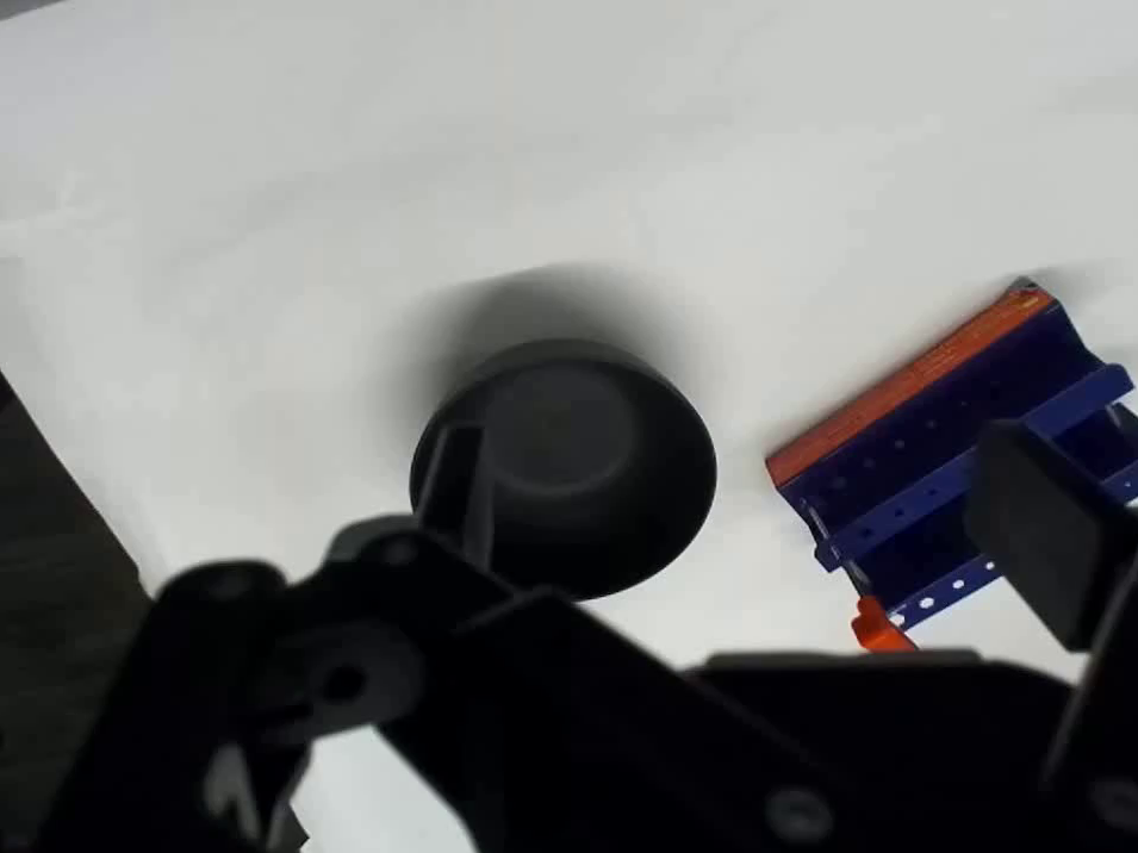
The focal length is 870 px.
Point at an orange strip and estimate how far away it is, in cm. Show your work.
Position in the image: (1026, 299)
Opposite edges: (769, 472), (1040, 289)
Size in pixels = sqrt((1040 - 769)^2 + (472 - 289)^2) = 327 px
True size: about 18.7 cm
Depth = focal length * true size / size in pixels = 870 * 18.7 / 327 = 49.8 cm
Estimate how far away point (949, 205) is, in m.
0.48
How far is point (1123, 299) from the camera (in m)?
0.51
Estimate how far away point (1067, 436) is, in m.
0.53
